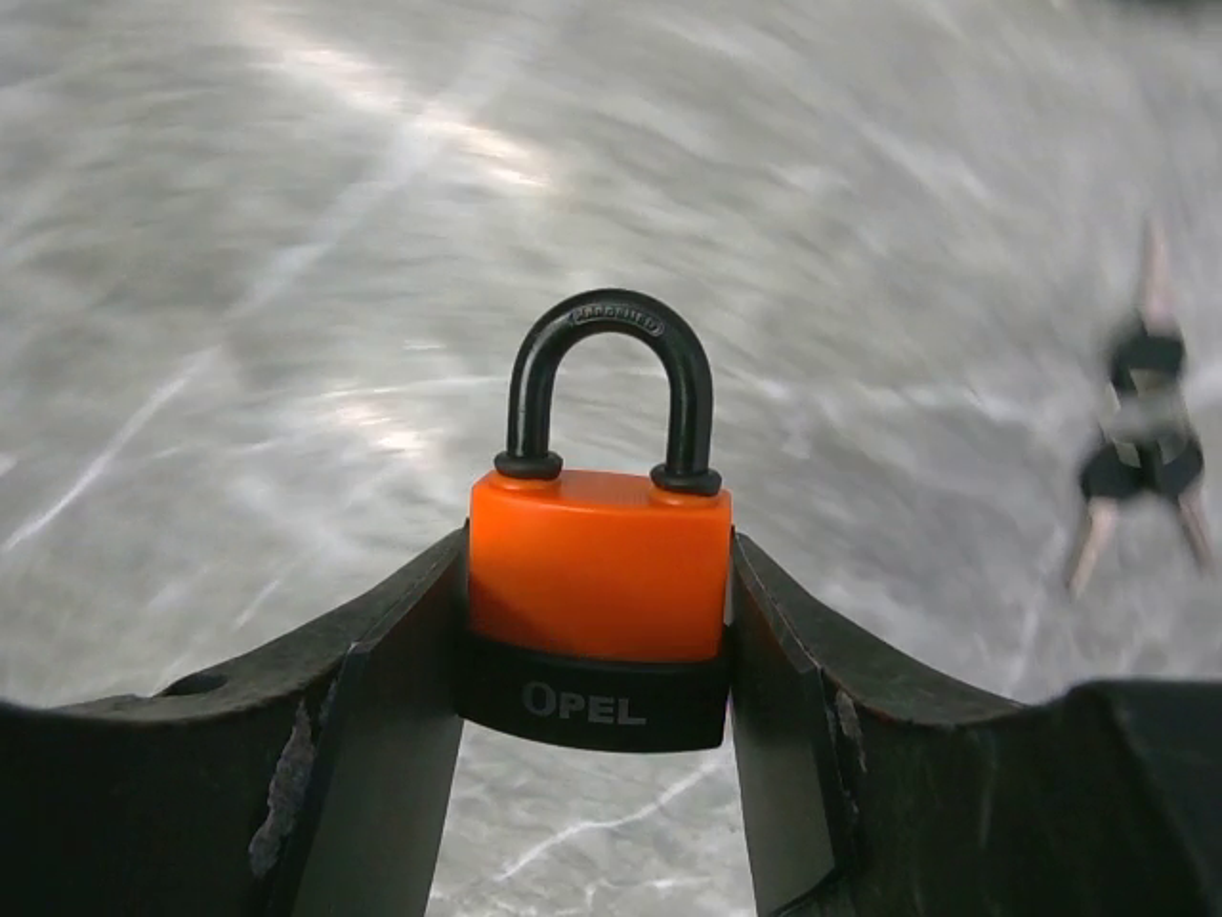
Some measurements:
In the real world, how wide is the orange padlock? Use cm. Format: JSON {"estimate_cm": 4.1}
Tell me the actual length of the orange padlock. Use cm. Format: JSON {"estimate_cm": 7.1}
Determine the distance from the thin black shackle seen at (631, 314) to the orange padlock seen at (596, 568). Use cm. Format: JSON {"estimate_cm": 4.0}
